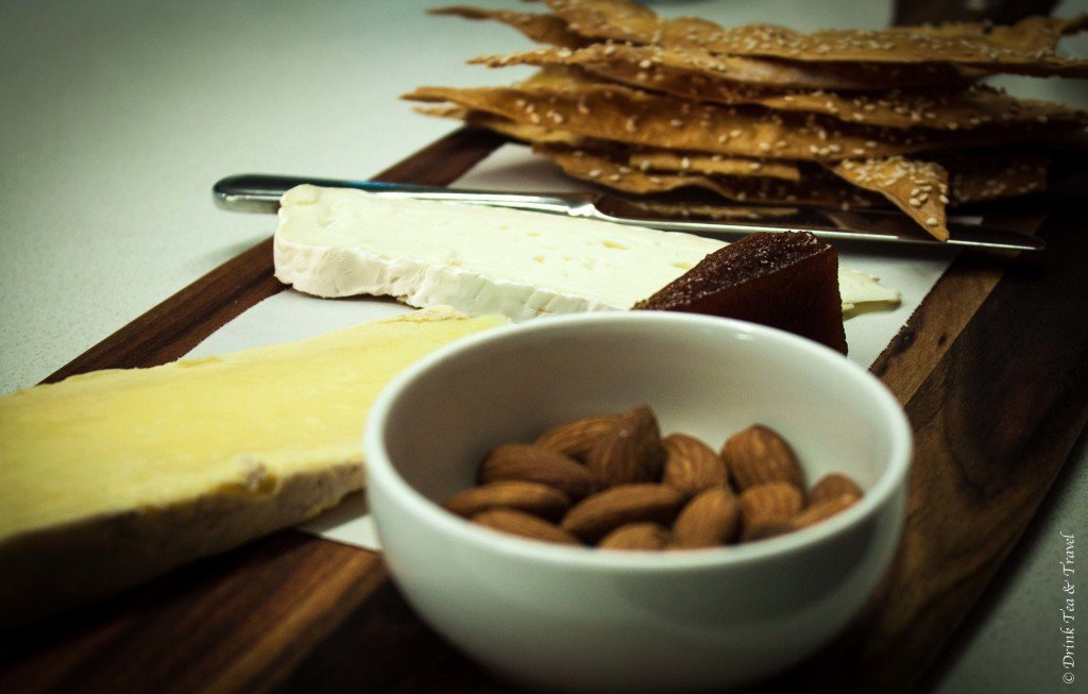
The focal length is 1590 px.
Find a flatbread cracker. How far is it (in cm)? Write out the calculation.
Position in the image: (703, 123)
Endpoints: (404, 96), (1051, 134)
Apparent size = √((1051 - 404)² + (134 - 96)²) = 648 px
Actual size ≈ 17.8 cm
Distance = focal length · actual size / apparent size = 1590 · 17.8 / 648 = 43.7 cm
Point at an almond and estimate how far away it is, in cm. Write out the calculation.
Position in the image: (511, 500)
Endpoints: (446, 502), (570, 500)
Apparent size = √((570 - 446)² + (502 - 500)²) = 124 px
Actual size ≈ 2.0 cm
Distance = focal length · actual size / apparent size = 1590 · 2.0 / 124 = 25.6 cm
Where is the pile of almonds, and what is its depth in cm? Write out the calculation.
Position in the image: (648, 488)
Endpoints: (456, 494), (861, 491)
Apparent size = √((861 - 456)² + (494 - 491)²) = 405 px
Actual size ≈ 6.7 cm
Distance = focal length · actual size / apparent size = 1590 · 6.7 / 405 = 26.3 cm
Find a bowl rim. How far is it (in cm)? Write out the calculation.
Position in the image: (633, 559)
Endpoints: (363, 451), (912, 451)
Apparent size = 912 - 363 = 549 px
Actual size ≈ 8.4 cm
Distance = focal length · actual size / apparent size = 1590 · 8.4 / 549 = 24.3 cm
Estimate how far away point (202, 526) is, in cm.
28.3
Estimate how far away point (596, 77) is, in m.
0.460
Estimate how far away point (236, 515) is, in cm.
28.7
